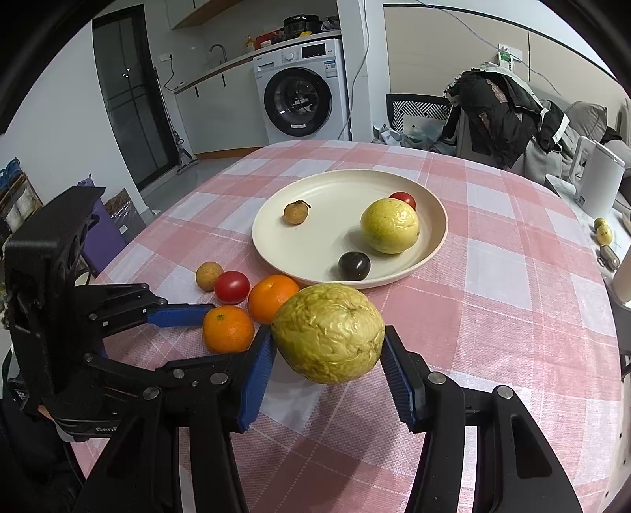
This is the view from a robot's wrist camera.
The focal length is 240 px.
Compute the depth of the surface at [439, 161] in camera coordinates.
about 36.7 cm

How far does the camera sit from the surface at [182, 266]?
about 25.2 cm

Report the depth value at the surface at [411, 228].
about 18.8 cm

Estimate depth: the surface at [372, 356].
about 9.9 cm

In this picture, how far from the camera is the surface at [247, 119]?
about 169.3 cm

